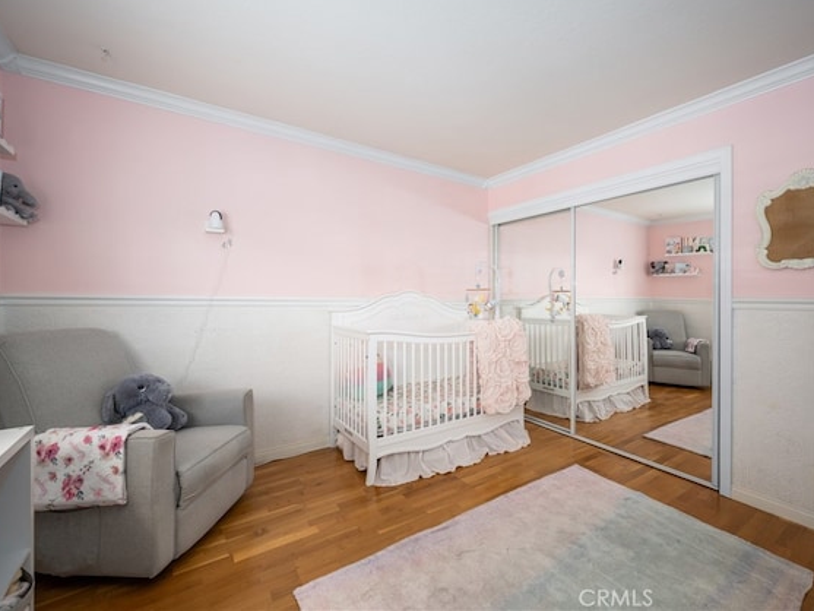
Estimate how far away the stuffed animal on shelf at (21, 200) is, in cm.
168.3
